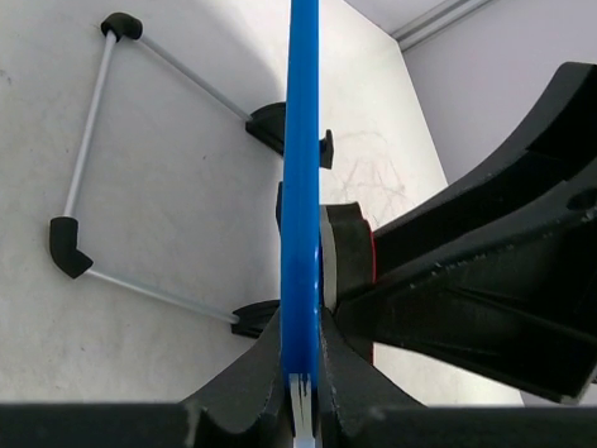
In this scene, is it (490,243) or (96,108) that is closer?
(490,243)

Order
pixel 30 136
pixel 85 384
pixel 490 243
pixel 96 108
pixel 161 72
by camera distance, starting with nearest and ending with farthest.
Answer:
pixel 490 243 < pixel 85 384 < pixel 30 136 < pixel 96 108 < pixel 161 72

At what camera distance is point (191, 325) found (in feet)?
0.823

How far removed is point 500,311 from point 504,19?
2.302ft

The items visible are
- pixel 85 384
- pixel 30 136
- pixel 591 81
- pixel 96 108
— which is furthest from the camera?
pixel 96 108

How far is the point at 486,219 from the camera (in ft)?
0.570

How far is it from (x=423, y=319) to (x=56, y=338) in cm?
14.3

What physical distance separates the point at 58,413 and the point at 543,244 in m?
0.138

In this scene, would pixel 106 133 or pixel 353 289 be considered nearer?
pixel 353 289

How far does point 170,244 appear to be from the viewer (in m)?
0.260

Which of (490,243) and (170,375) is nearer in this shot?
(490,243)

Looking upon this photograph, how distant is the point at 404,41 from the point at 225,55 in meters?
0.504

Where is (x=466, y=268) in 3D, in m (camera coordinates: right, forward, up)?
(0.049, 0.144, -0.013)

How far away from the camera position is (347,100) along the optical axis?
52.5 centimetres

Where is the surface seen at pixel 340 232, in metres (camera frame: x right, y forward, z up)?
(0.013, 0.157, -0.003)

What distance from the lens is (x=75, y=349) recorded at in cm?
19.9

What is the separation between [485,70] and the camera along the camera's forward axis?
0.741 m

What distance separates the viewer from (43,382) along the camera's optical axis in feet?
0.603

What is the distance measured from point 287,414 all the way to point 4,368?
13.2 cm

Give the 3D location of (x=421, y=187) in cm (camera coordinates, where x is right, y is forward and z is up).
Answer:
(15.1, 62.0, 4.4)

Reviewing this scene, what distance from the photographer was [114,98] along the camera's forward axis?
0.879 ft

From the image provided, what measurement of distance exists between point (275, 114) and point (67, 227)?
178mm

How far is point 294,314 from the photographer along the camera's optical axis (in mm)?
103
